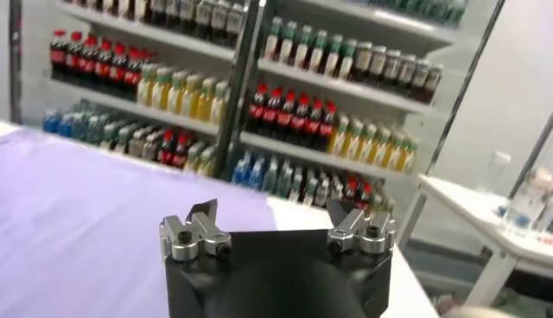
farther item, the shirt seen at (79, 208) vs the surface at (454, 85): the surface at (454, 85)
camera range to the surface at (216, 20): 1.12 m
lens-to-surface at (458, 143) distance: 2.04 m
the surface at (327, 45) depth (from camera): 1.14 m
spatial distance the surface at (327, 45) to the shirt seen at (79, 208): 1.05 m
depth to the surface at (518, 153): 2.04 m
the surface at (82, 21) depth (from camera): 1.33 m
